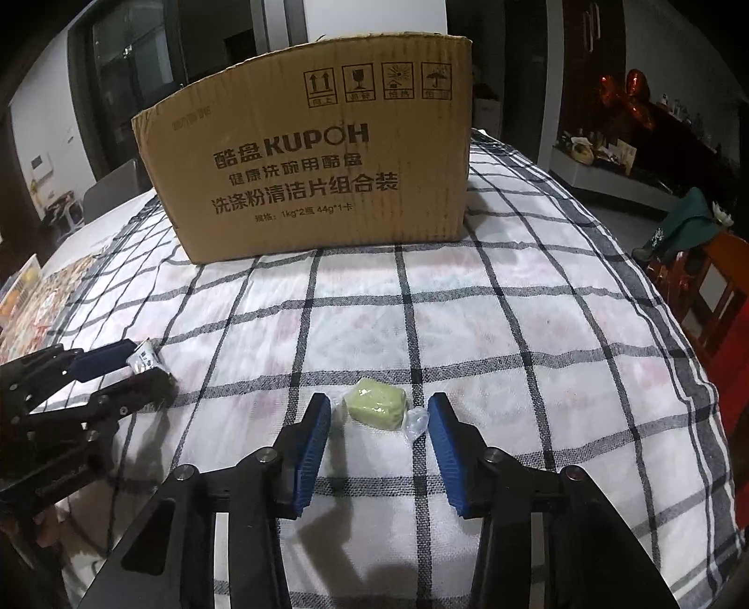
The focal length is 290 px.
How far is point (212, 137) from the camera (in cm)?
13.3
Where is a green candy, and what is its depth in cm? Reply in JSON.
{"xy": [373, 402], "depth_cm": 12.2}
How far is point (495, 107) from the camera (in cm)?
236.5
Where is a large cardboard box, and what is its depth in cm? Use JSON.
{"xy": [341, 140], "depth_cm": 14.6}
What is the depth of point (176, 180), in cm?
15.2
